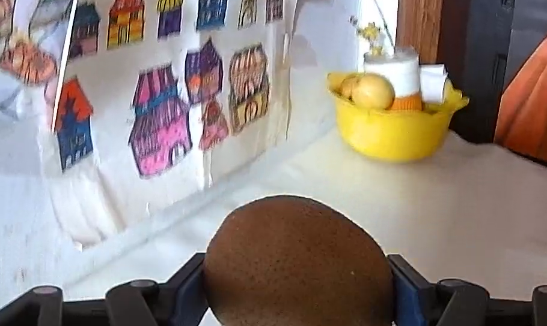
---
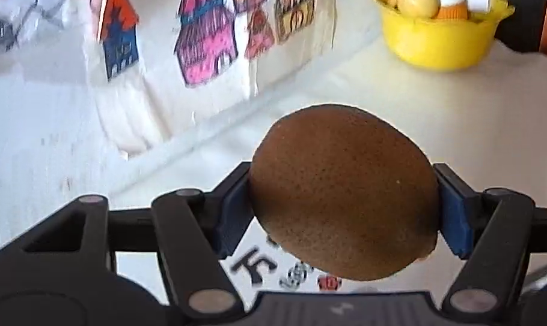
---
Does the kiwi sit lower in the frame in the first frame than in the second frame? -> yes
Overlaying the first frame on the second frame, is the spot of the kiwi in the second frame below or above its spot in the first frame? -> above
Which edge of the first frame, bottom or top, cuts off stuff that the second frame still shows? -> bottom
